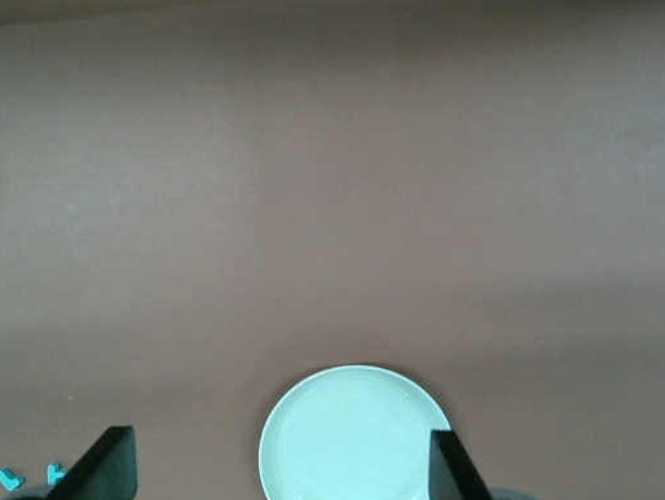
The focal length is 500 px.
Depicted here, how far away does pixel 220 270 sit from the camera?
1.682 ft

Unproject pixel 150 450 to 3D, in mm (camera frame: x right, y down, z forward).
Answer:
(-195, 214, 525)

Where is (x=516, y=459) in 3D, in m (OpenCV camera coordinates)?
(0.190, 0.216, 0.515)

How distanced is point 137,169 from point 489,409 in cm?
43.8

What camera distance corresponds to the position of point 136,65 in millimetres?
504

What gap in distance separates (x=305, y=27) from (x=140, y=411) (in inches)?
16.96

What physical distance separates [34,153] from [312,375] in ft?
1.211

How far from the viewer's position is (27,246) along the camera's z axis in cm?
51.6

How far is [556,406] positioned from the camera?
51.2 centimetres

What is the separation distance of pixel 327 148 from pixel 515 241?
0.209 metres

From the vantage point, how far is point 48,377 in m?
0.523

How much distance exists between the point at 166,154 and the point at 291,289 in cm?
18.8

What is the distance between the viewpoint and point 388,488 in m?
0.516

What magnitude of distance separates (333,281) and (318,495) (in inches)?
8.87

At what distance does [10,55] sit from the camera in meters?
0.507

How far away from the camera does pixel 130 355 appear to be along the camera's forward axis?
1.705 ft

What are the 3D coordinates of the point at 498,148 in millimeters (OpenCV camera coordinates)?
(164, -100, 500)

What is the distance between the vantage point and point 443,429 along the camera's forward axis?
1.646 feet
